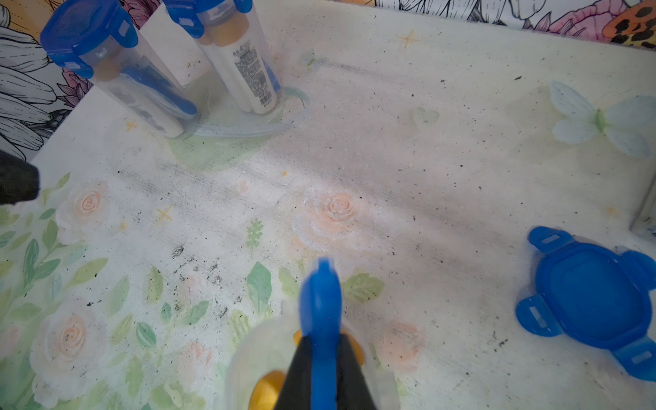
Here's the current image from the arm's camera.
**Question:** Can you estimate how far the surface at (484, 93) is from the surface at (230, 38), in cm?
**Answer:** 31.3 cm.

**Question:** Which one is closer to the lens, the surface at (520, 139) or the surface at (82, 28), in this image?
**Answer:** The surface at (82, 28).

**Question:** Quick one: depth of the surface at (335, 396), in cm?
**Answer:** 7.4 cm.

